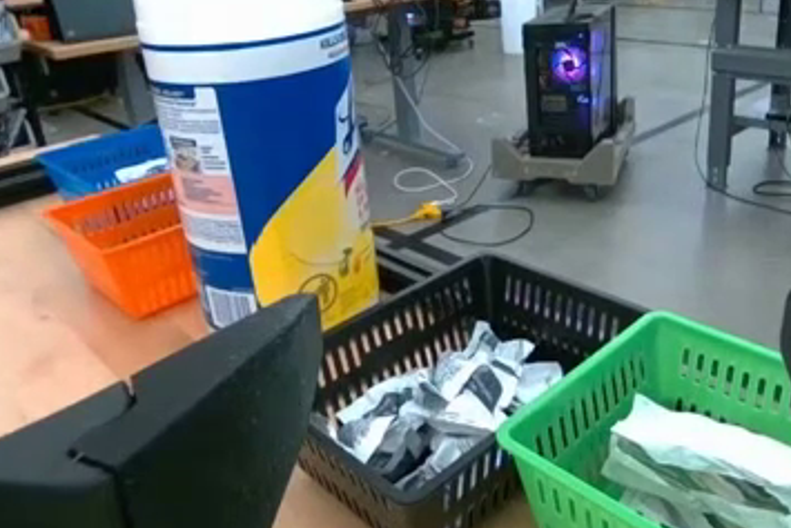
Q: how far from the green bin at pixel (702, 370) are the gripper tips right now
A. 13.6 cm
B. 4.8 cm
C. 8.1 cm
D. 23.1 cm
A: D
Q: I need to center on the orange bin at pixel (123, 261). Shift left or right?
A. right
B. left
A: B
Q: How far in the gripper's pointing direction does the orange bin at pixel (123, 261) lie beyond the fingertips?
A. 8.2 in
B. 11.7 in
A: B
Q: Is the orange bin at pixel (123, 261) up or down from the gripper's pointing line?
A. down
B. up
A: A
